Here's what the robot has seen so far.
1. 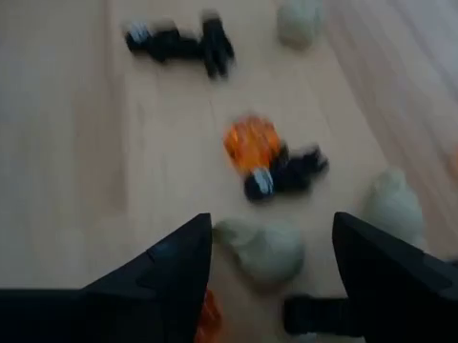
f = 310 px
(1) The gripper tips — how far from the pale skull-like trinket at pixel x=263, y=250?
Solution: approximately 11 millimeters
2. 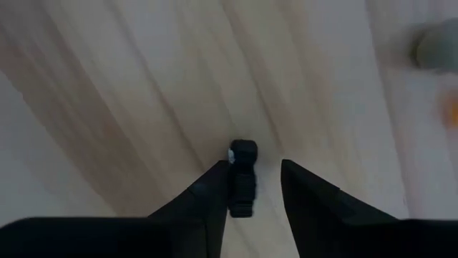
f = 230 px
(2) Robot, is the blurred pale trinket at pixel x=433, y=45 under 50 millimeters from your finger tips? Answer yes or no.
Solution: no
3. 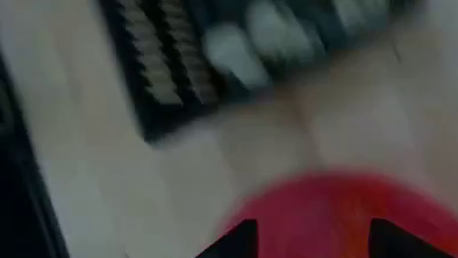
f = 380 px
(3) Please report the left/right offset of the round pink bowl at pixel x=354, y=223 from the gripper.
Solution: 21 millimeters right
